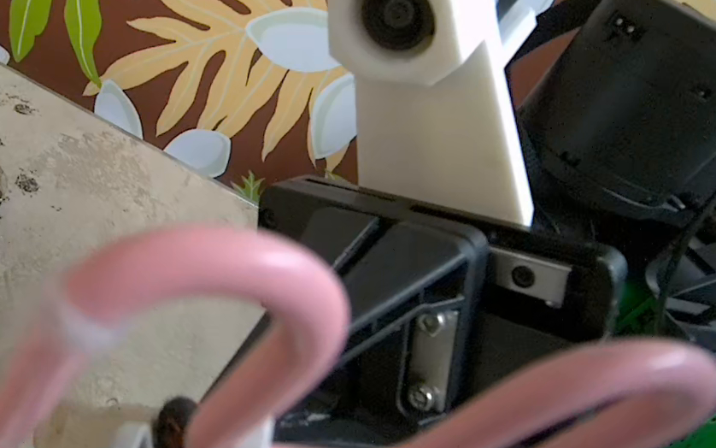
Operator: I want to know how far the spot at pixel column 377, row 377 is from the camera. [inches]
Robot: 6.8 inches.
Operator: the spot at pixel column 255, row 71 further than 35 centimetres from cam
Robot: Yes.
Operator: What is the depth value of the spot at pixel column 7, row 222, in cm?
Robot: 35.2 centimetres.
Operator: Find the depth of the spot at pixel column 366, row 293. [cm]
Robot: 15.3 centimetres.
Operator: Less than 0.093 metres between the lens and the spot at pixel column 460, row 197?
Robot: No.
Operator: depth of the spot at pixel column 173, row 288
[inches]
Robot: 2.3 inches.
